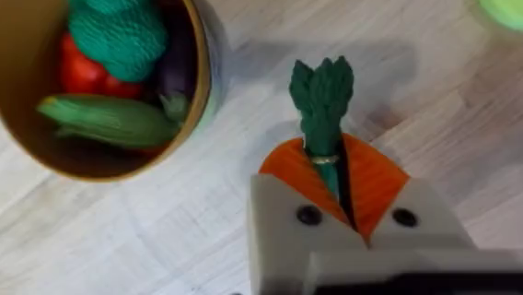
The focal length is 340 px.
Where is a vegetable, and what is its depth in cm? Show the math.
Pixel: (123, 123)
Endpoints: (104, 142), (112, 98)
Span in pixels = √((112 - 104)² + (142 - 98)²) = 45 px
Physical span ≈ 3.1 cm
Depth = focal length × physical span / span in pixels = 340 × 3.1 / 45 = 23.4 cm
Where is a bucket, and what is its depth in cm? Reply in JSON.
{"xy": [27, 7], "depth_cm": 21.2}
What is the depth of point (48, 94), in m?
0.24
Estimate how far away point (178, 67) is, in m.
0.22
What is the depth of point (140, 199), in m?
0.31
